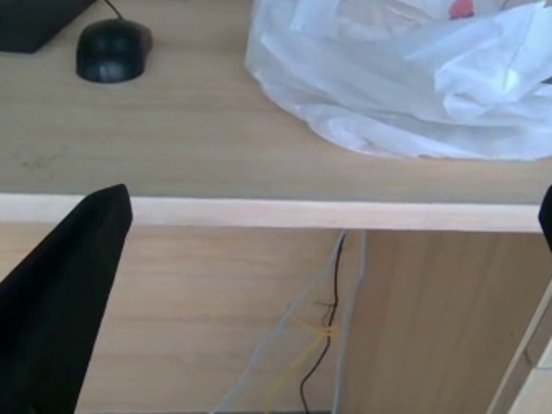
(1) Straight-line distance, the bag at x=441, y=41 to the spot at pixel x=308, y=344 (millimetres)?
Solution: 889 millimetres
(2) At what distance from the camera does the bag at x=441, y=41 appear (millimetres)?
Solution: 249 millimetres
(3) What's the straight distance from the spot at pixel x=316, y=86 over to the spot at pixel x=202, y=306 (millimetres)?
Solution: 740 millimetres
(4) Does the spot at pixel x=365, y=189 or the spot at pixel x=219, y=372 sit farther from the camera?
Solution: The spot at pixel x=219, y=372
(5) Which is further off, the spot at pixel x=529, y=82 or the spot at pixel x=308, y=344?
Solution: The spot at pixel x=308, y=344
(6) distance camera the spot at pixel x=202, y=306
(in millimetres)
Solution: 1026 millimetres
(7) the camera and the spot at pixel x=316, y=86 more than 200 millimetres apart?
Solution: Yep
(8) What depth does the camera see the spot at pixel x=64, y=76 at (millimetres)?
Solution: 424 millimetres
